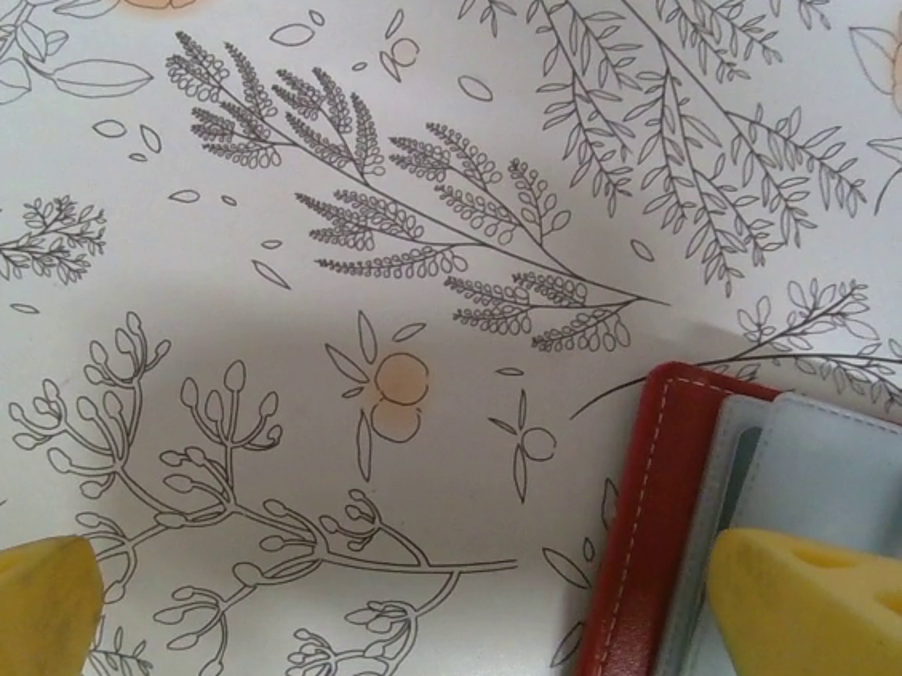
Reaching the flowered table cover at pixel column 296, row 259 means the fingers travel 2.2cm to the left, 3.1cm up and 4.9cm forward.
